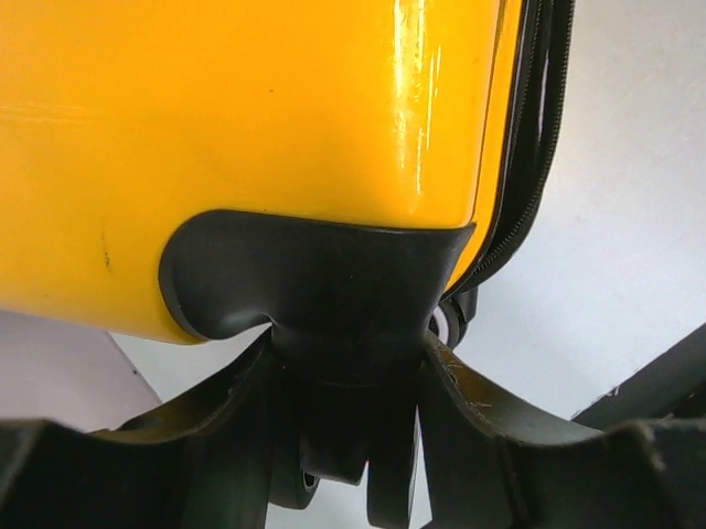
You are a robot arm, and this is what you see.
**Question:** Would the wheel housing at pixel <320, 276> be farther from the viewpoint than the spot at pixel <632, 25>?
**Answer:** No

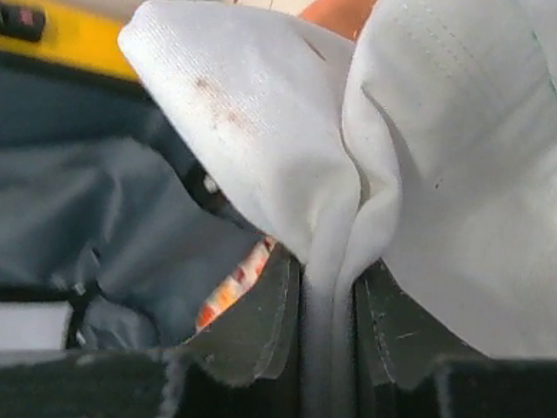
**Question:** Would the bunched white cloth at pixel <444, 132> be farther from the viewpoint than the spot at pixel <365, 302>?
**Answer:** Yes

